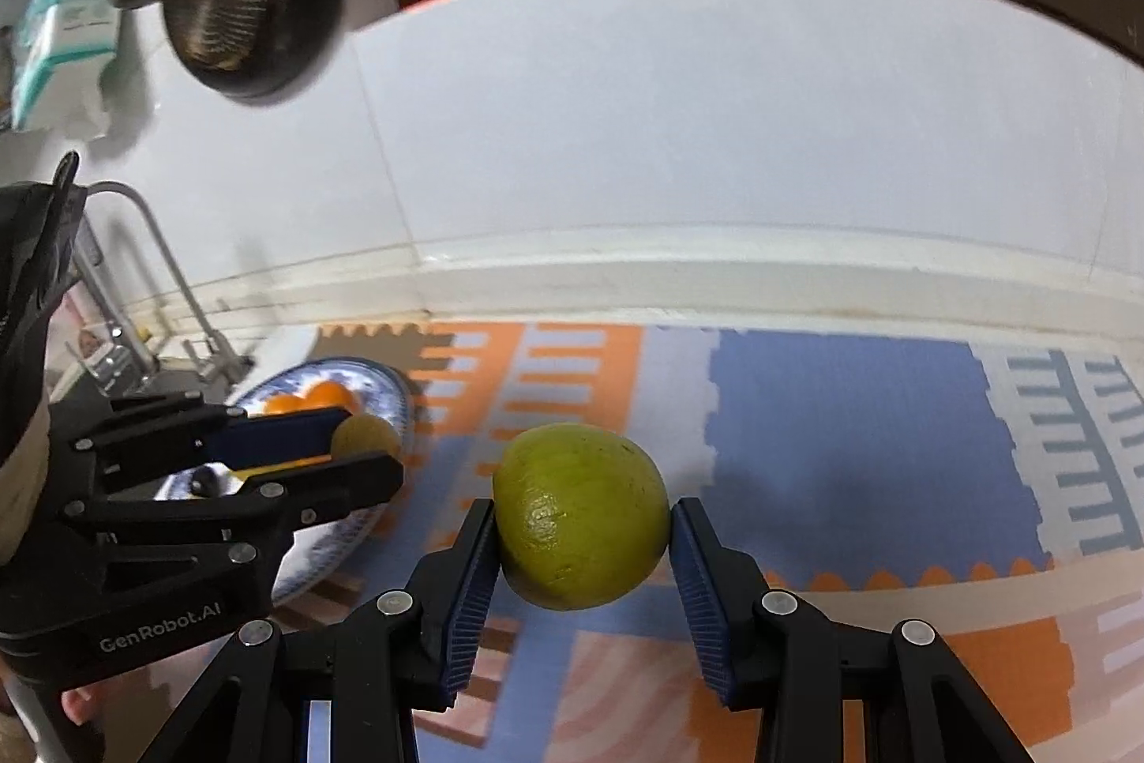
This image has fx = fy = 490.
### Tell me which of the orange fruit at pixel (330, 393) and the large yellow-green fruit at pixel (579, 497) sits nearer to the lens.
the large yellow-green fruit

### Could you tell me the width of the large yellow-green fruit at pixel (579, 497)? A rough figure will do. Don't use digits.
four centimetres

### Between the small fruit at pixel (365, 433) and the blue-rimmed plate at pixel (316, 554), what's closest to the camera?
the small fruit

